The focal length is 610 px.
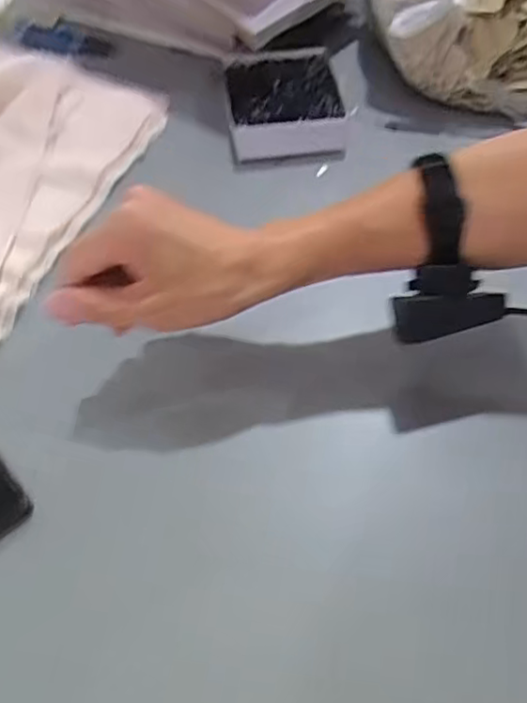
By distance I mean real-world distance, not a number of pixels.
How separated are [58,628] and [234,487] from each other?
14.5 cm

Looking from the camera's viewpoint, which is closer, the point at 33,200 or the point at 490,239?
the point at 490,239

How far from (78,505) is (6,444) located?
5.9 centimetres

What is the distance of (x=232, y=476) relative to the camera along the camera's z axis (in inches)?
17.02

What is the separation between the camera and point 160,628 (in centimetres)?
41.6

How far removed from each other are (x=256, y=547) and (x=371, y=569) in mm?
85

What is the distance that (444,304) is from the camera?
1.210ft

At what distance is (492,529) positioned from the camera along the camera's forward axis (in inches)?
15.87

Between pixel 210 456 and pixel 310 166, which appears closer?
pixel 210 456

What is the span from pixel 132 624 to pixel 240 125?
0.40 metres

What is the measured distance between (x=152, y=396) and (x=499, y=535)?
0.26 m

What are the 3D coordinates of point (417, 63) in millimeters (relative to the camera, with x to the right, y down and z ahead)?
(147, -253, 584)

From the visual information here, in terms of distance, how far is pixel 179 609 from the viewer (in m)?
0.42

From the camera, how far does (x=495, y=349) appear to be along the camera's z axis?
15.67 inches

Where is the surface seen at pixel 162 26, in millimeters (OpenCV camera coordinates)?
(-85, -303, 677)

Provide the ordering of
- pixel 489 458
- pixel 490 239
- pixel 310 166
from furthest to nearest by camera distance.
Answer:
pixel 310 166
pixel 489 458
pixel 490 239

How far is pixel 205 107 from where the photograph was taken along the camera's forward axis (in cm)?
61.9

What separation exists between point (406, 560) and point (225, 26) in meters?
0.51

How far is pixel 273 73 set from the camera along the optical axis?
618 mm

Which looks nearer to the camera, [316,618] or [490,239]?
[490,239]

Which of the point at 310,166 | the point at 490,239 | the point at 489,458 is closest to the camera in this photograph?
the point at 490,239

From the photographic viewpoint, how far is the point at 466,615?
1.308 ft

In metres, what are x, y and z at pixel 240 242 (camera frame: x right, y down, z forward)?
(-0.009, -0.058, 0.380)
